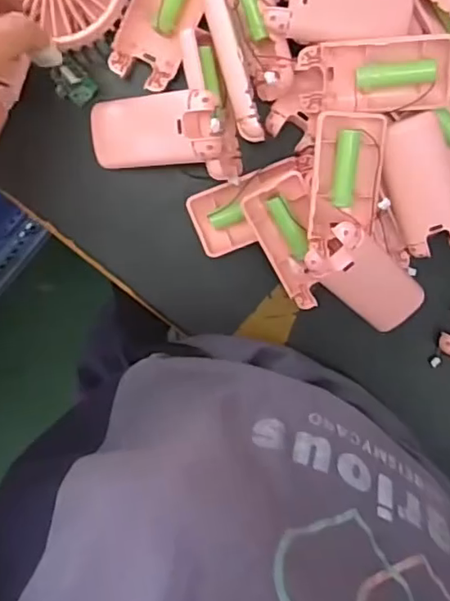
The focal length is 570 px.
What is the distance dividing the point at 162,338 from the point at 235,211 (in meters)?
0.114

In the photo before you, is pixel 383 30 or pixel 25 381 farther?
pixel 25 381

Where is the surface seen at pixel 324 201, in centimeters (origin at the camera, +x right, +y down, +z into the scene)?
(6.5, -6.5, 36.8)

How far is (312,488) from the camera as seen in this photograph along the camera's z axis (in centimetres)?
30.6

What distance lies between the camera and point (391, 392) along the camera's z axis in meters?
0.433

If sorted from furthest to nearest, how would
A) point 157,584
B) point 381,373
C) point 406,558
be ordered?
1. point 381,373
2. point 406,558
3. point 157,584

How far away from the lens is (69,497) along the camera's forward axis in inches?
11.32

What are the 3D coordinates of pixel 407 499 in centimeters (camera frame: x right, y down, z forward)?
(10.7, 11.6, 33.6)

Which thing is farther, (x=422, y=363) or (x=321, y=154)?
(x=422, y=363)

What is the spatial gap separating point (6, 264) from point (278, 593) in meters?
0.936

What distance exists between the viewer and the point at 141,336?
0.431m

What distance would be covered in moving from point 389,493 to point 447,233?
0.591ft

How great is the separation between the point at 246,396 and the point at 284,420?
0.026 meters

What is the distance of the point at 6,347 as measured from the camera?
46.46 inches

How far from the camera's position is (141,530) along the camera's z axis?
252 mm

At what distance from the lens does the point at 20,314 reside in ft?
3.872

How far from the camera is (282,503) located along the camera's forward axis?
0.284 m

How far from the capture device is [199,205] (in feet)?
1.303

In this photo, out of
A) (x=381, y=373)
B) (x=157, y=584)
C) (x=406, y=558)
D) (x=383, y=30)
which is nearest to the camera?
(x=157, y=584)

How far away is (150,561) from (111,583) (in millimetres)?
18

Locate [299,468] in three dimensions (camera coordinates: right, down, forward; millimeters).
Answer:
(41, 90, 313)

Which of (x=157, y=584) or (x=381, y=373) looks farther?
(x=381, y=373)

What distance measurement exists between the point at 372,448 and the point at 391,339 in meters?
0.107
